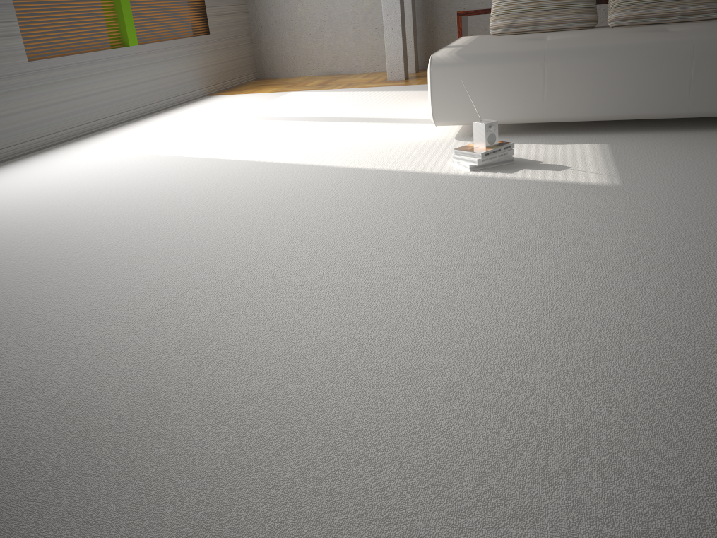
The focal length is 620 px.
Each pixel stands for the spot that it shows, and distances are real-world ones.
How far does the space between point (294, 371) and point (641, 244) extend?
4.22 ft

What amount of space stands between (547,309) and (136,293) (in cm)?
135

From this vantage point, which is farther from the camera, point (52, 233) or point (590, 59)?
point (590, 59)

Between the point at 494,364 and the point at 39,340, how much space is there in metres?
1.34

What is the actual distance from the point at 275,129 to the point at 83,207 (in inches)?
73.7

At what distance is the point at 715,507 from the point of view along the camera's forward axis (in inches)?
43.5

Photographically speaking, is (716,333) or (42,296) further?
(42,296)

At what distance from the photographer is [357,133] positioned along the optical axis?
4.30 m

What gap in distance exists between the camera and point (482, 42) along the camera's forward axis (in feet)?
13.9

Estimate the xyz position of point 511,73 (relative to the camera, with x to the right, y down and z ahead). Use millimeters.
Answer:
(903, -1151, 3601)

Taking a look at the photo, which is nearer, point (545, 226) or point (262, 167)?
point (545, 226)

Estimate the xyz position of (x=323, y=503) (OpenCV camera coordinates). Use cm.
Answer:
(-7, 43, 120)

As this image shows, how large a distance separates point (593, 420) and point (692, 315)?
56 centimetres

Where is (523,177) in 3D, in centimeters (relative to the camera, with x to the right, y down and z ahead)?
(79, -44, 298)

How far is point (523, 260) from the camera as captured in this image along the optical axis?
2.11 meters

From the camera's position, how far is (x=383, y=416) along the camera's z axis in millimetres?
1413

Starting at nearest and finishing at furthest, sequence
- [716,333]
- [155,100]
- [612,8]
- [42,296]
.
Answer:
[716,333] < [42,296] < [612,8] < [155,100]

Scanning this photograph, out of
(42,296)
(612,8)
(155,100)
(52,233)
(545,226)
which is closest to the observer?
(42,296)

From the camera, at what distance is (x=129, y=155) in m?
4.33

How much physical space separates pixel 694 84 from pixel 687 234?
163 centimetres

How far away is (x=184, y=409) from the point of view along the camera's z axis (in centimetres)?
151

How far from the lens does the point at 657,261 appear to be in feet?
6.57

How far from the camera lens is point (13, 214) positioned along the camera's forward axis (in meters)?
3.20
